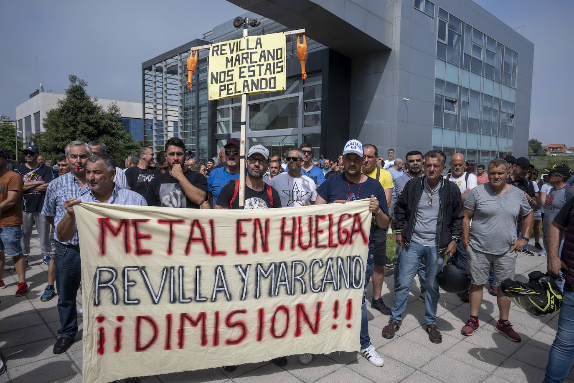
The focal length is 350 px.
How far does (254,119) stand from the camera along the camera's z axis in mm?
21438

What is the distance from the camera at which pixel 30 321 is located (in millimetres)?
4098

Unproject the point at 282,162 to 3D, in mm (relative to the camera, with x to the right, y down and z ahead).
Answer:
(-223, -1495, 17922)

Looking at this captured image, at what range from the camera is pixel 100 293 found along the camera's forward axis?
9.01ft

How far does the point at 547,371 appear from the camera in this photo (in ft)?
9.33

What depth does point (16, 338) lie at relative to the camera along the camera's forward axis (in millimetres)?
3713

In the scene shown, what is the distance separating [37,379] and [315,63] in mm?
16584

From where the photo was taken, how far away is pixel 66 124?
26844 mm

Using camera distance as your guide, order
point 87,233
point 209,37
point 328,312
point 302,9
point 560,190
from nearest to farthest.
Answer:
1. point 87,233
2. point 328,312
3. point 560,190
4. point 302,9
5. point 209,37

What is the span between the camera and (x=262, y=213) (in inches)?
121

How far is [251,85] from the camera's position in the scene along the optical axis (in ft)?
12.8

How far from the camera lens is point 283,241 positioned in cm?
312

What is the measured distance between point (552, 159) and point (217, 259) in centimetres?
4862

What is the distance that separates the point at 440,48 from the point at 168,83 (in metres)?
20.2

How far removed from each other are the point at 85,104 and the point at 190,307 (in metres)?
29.5

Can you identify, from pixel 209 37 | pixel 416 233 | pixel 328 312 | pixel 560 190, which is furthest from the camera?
pixel 209 37

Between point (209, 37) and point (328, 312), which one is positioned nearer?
point (328, 312)

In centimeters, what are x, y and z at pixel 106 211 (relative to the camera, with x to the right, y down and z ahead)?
(-142, 16, 278)

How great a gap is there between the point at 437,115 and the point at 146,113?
24.4 metres

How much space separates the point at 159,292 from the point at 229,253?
2.06 feet

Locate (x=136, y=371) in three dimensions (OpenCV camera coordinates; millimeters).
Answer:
(-1199, 1436, 2812)

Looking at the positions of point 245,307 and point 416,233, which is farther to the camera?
point 416,233
